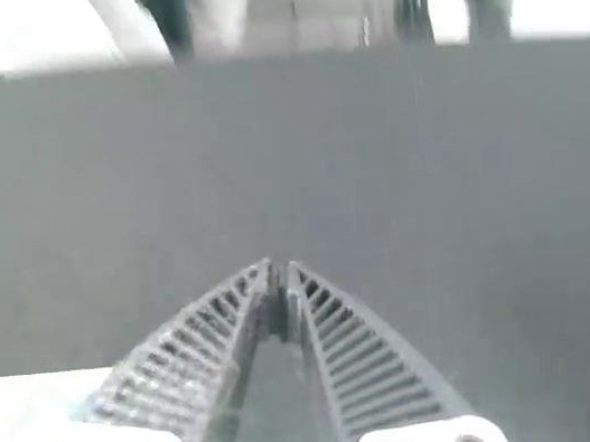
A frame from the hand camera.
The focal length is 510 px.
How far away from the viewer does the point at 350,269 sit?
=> I'd say 30.5 centimeters.
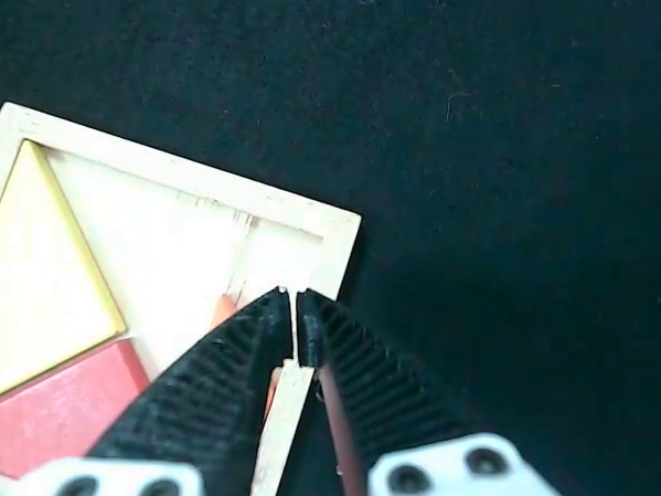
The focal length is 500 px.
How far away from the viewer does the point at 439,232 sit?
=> I'd say 16.6 centimeters.
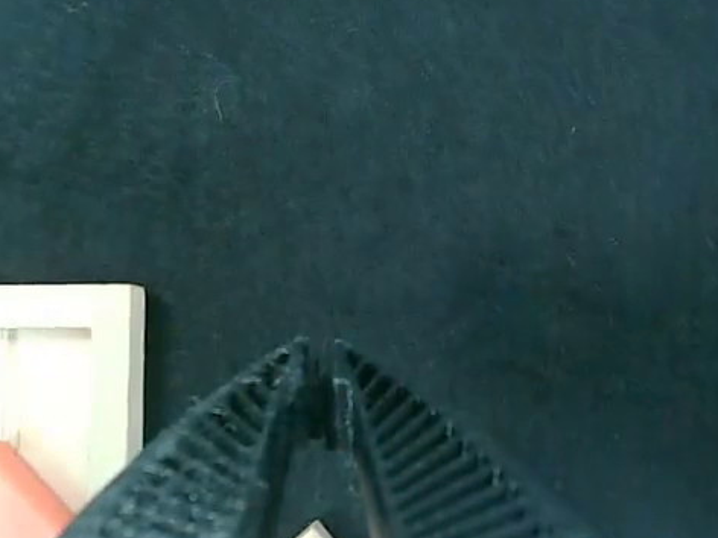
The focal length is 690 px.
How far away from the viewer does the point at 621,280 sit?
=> I'd say 16.3 centimeters.
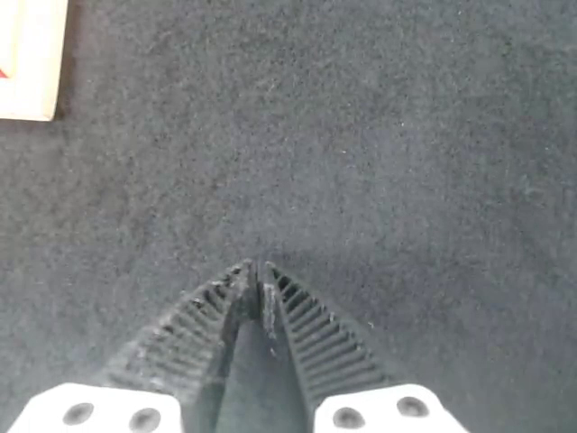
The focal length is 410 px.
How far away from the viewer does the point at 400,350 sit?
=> I'd say 13.1 centimeters.
